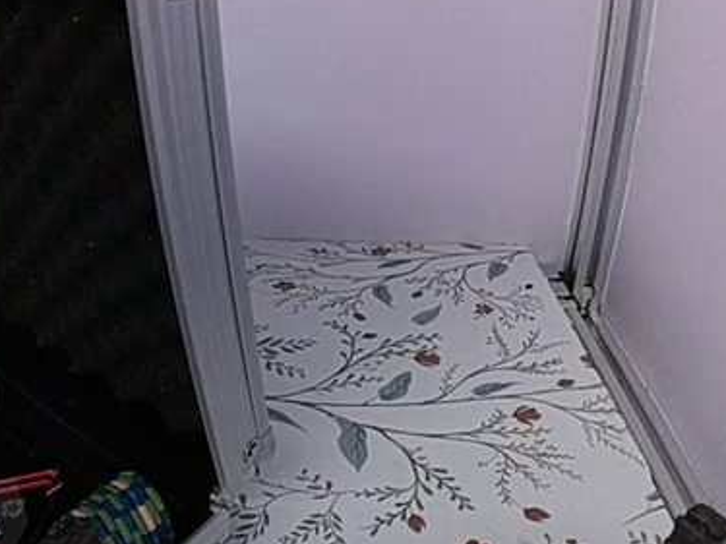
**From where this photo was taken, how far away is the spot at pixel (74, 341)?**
about 11.3 inches

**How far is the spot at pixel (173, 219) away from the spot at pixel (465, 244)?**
about 15.6 inches

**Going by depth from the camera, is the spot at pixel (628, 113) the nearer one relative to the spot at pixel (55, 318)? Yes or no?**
no

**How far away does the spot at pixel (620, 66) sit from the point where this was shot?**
about 17.9 inches

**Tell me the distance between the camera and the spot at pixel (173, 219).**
about 6.9 inches

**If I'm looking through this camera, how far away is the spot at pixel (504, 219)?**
about 21.1 inches

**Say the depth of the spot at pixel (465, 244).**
about 21.5 inches

